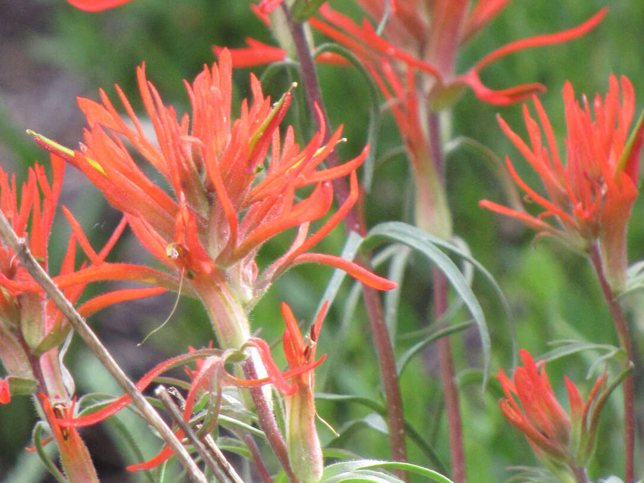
closer one? the green plant stem located at (388, 387) / the clump of red flowers located at (214, 189)
Answer: The clump of red flowers.
What would the clump of red flowers located at (214, 189) measure tip to tip?
Answer: 6 cm.
Q: distance between the flower bud located at (300, 400) and the green plant stem located at (388, 387)?
Answer: 6 cm.
